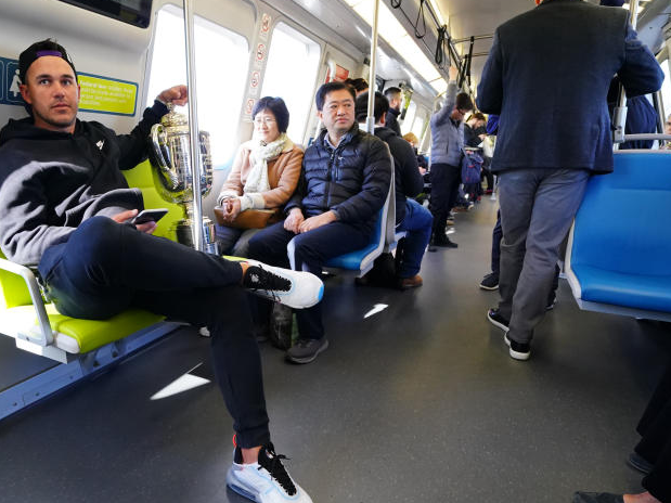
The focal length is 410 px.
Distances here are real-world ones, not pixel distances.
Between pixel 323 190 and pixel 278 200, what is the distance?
36cm

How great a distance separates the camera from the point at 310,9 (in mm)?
4483

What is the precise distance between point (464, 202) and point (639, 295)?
8.32 m

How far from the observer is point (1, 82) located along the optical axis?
1.76m

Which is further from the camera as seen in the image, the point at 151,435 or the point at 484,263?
the point at 484,263

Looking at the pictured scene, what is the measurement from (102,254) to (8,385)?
128 cm

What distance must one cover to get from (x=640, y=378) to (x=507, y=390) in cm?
77

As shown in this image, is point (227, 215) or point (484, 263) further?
point (484, 263)

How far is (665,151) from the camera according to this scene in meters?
2.42

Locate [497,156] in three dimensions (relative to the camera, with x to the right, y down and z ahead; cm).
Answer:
(92, -56, 255)

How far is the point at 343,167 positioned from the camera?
9.53ft

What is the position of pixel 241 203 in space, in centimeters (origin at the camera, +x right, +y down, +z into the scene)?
(-69, -35, 288)

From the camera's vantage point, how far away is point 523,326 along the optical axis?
263cm

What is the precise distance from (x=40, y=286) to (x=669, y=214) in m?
3.02

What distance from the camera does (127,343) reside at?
2451 mm

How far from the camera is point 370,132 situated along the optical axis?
2993 millimetres

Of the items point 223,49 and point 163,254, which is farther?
point 223,49

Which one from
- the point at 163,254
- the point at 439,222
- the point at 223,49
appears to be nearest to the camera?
the point at 163,254

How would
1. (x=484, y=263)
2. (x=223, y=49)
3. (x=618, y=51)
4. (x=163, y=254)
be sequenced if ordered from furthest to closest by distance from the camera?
(x=484, y=263)
(x=223, y=49)
(x=618, y=51)
(x=163, y=254)

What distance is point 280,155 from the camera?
3165mm

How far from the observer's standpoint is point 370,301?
11.8 ft

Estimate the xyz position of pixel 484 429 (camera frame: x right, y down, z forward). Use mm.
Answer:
(643, 795, 1964)

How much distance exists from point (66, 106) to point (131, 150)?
0.42 meters
